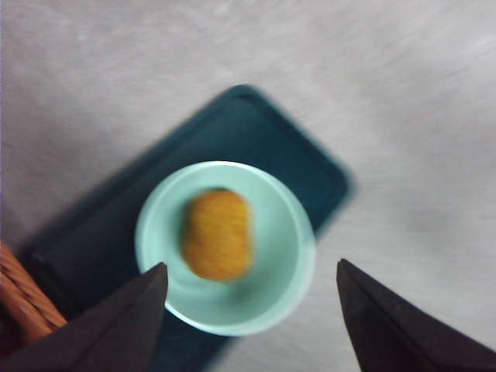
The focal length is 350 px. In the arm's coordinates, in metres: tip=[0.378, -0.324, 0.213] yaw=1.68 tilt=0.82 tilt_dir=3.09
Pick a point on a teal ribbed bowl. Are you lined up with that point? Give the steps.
Teal ribbed bowl: at (280, 302)
Going straight down, the gripper lands at: (217, 319)
Gap right in the image ≈ 0.042 m
Gap up in the image ≈ 0.007 m
Image right, in the arm's axes = (cos(yaw), sin(yaw)) = (cos(1.68), sin(1.68)) = (-0.109, 0.994)
Image up, in the arm's axes = (-sin(yaw), cos(yaw)) = (-0.994, -0.109)
Move = gap right * image right + gap up * image up = 0.042 * (-0.109, 0.994) + 0.007 * (-0.994, -0.109) = (-0.012, 0.041) m
Target = tip + move = (0.378, -0.324) + (-0.012, 0.041) = (0.366, -0.283) m
Distance to move = sqrt((-0.012)^2 + 0.041^2) = 0.043 m
Lined up (within 0.02 m)? 0.043 >= 0.02, so no
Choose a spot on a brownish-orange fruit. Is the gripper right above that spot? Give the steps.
Brownish-orange fruit: at (217, 233)
Going straight down, the gripper lands at: (217, 319)
Gap right in the image ≈ -0.006 m
Gap up in the image ≈ 0.056 m
Image right, in the arm's axes = (cos(yaw), sin(yaw)) = (cos(1.68), sin(1.68)) = (-0.109, 0.994)
Image up, in the arm's axes = (-sin(yaw), cos(yaw)) = (-0.994, -0.109)
Move = gap right * image right + gap up * image up = -0.006 * (-0.109, 0.994) + 0.056 * (-0.994, -0.109) = (-0.055, -0.012) m
Target = tip + move = (0.378, -0.324) + (-0.055, -0.012) = (0.323, -0.336) m
Distance to move = sqrt((-0.055)^2 + (-0.012)^2) = 0.056 m
Lined up (within 0.02 m)? 0.056 >= 0.02, so no
